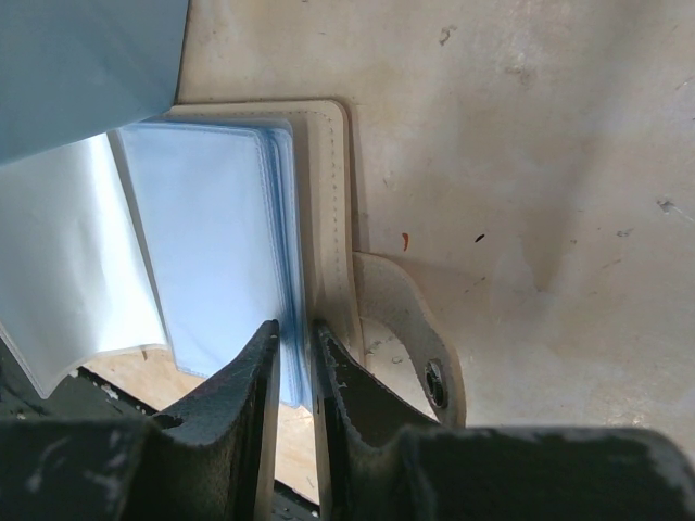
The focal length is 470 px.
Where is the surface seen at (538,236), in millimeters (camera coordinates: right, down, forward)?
(43, -5, 109)

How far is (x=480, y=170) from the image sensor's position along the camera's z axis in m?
0.109

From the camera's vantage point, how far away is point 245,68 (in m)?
0.124

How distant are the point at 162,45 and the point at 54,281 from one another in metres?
0.094

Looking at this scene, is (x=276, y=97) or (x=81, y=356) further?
(x=81, y=356)

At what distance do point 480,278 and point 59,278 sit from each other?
144 mm

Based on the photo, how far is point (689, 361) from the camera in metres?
0.107

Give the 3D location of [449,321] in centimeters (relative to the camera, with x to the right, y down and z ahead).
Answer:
(2.7, 1.7, 13.0)

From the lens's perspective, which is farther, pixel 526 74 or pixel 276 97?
pixel 276 97

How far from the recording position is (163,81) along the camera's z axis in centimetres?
13.3

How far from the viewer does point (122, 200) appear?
0.163 metres

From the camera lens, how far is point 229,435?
0.195 feet

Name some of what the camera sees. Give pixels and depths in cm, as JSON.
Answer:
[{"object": "bench", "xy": [555, 163], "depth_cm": 10.1}, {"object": "card holder", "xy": [331, 217], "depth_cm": 12.8}]

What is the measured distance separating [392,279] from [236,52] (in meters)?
0.074

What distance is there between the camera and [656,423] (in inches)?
4.56

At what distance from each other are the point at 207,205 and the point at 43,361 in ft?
0.305

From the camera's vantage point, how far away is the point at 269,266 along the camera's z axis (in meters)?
0.140

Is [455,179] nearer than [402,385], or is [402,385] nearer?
[455,179]
